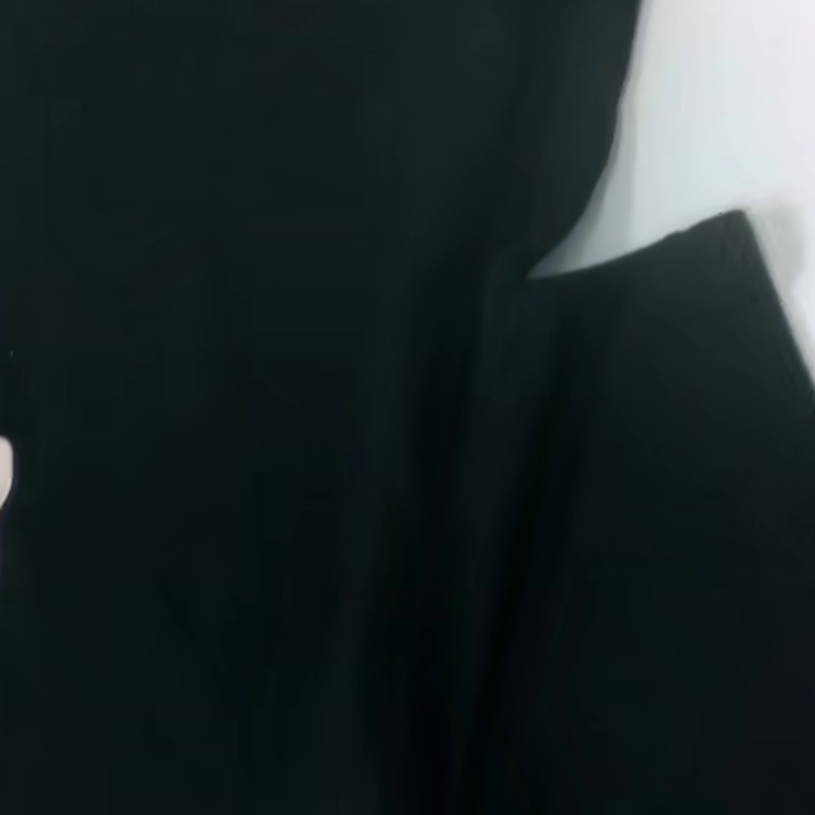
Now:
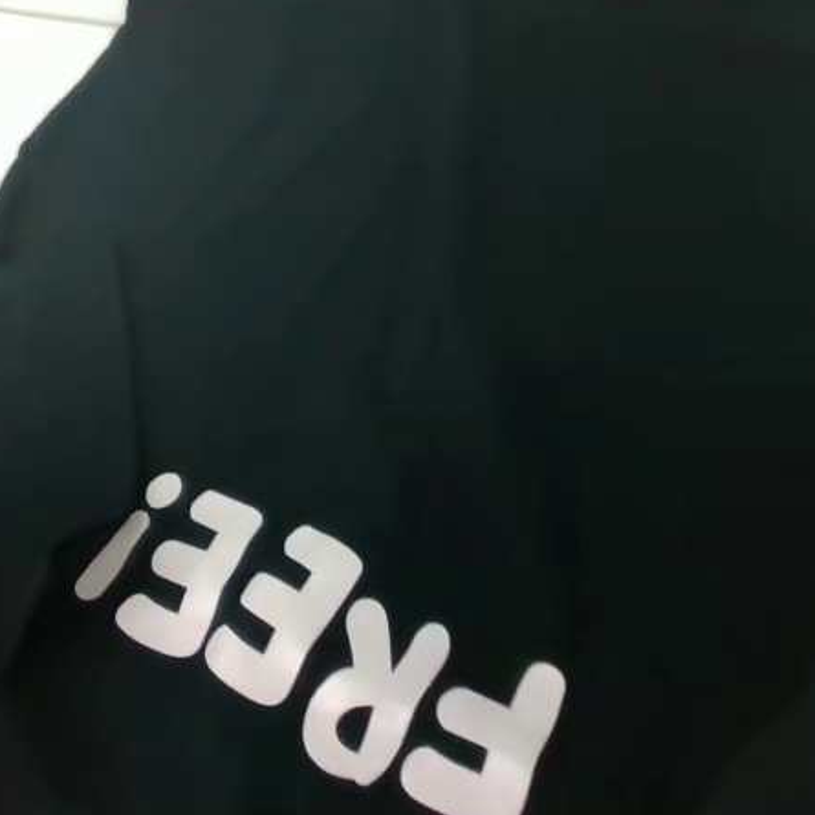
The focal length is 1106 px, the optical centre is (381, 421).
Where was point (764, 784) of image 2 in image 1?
[171, 451]
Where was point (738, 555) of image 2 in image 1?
[122, 270]
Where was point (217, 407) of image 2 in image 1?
out of view
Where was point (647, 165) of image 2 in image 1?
out of view
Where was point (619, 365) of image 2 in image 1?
[4, 148]
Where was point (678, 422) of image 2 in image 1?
[57, 176]
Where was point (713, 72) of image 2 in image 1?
out of view
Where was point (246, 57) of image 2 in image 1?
out of view
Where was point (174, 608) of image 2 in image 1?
out of view
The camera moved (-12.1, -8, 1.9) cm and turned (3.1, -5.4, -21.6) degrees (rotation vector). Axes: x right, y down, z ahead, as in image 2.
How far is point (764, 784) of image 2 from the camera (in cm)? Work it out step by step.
Same point in image 1: (171, 451)
Lens distortion: small
With the camera's turn undone = (171, 451) rotated by (-3.1, 5.4, 21.6) degrees = (267, 450)
Shift in x = 267 - 764 = -497 px
Pixels from centre = 267 - 381 = -114 px
Depth = (focal length × move right - pixels from centre × move ahead) / shift = (1106 × (-12.1) - (-114) × 1.9) / (-497) = (-13382.6 - (-216.6)) / (-497) = -13166 / (-497) = 26.5 cm
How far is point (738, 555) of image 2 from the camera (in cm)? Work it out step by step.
Same point in image 1: (122, 270)
Lens distortion: small
With the camera's turn undone = (122, 270) rotated by (-3.1, 5.4, 21.6) degrees = (290, 268)
Shift in x = 290 - 738 = -448 px
Pixels from centre = 290 - 381 = -91 px
Depth = (focal length × move right - pixels from centre × move ahead) / shift = (1106 × (-12.1) - (-91) × 1.9) / (-448) = (-13382.6 - (-172.9)) / (-448) = -13209.7 / (-448) = 29.5 cm
